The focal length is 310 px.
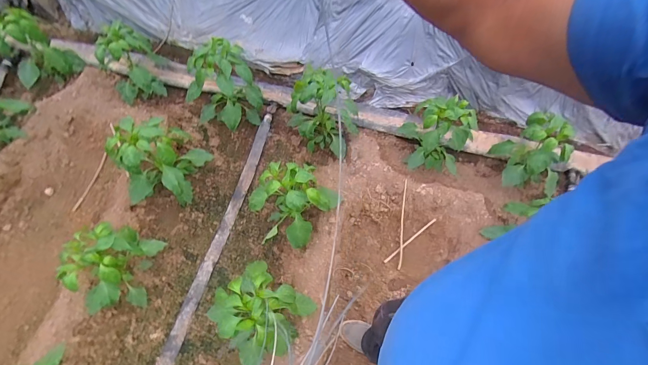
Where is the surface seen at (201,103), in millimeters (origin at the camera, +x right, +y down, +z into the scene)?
(-638, -412, 1636)

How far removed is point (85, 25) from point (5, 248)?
121.5cm

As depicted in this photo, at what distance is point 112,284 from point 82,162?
0.74m

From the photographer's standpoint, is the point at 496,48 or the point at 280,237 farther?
the point at 280,237

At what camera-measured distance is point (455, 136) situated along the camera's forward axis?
1.39 m

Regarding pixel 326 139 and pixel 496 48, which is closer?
pixel 496 48

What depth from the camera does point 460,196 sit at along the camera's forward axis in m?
1.45

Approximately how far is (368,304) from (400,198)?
49.4 centimetres

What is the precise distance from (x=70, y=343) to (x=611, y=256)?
1547mm

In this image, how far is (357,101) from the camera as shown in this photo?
5.665 ft

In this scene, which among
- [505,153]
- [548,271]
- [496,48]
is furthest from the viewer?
[505,153]

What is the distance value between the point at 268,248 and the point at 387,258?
535mm

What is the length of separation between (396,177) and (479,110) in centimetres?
77.4

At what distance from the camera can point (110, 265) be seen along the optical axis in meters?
1.05

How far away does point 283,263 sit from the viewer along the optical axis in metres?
1.35

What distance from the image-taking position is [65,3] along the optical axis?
1.69 metres

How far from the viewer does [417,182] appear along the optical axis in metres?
1.50

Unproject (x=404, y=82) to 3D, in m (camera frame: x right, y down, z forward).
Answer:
(0.446, -0.555, 1.730)

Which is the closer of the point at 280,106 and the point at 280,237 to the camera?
the point at 280,237

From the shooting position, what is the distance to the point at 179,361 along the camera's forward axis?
46.98 inches

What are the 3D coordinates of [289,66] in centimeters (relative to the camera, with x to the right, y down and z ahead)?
(-18.1, -61.4, 165.4)

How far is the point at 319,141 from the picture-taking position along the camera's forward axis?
158.7 cm

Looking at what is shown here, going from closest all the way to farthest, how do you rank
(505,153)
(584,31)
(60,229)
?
(584,31)
(60,229)
(505,153)
